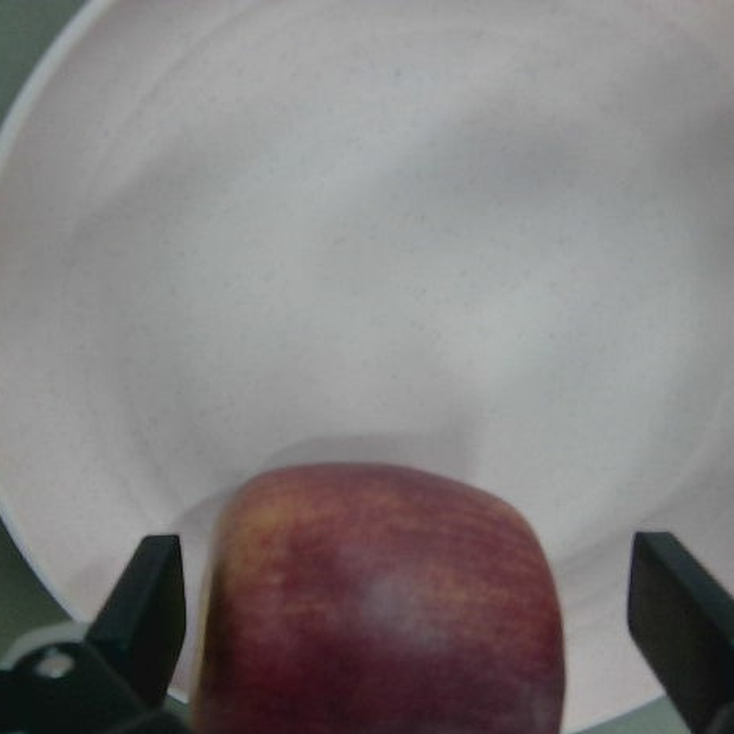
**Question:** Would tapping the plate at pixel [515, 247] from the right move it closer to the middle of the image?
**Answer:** yes

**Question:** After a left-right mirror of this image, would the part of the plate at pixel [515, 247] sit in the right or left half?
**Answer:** left

